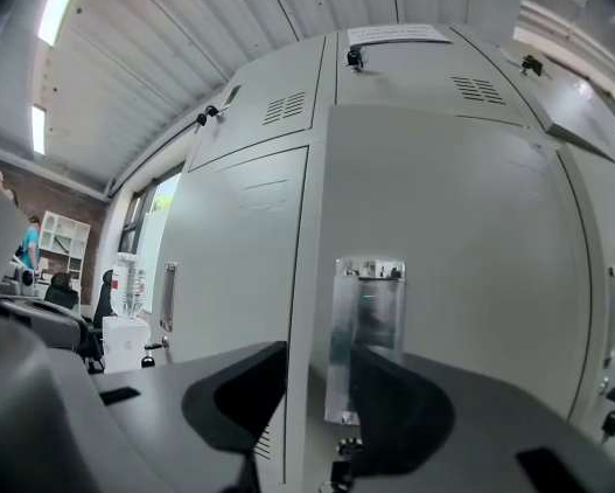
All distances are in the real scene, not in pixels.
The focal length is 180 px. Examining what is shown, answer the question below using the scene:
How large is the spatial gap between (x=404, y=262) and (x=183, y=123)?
2.387 meters

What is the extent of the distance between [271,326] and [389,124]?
9.85 inches

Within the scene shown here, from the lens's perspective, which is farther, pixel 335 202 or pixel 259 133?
pixel 259 133

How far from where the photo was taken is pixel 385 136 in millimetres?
164

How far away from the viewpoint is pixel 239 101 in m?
0.314

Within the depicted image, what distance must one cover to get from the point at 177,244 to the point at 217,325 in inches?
6.24

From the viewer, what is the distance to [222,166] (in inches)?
10.10

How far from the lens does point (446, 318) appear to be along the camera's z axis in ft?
0.347

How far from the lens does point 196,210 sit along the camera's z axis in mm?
253

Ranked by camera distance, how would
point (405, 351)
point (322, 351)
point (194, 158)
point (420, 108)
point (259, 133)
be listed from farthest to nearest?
point (194, 158)
point (259, 133)
point (420, 108)
point (322, 351)
point (405, 351)

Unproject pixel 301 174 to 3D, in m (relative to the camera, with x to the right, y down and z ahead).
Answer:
(-0.007, -0.080, 0.190)

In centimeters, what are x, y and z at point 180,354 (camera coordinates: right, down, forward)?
(-18.8, 15.4, 20.1)

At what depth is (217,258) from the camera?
0.207 meters

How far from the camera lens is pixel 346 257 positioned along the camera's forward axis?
15.0cm

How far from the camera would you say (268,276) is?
0.568 feet

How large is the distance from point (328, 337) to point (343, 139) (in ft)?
0.670

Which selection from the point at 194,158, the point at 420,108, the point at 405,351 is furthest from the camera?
the point at 194,158

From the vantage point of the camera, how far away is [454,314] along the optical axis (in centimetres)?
10.4

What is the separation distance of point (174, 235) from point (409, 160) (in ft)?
1.156

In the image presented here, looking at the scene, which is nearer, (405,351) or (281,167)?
(405,351)

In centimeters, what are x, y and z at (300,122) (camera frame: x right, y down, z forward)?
(-1.1, -17.2, 21.8)

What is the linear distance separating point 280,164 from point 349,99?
13.2cm

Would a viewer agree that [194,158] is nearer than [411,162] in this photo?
No
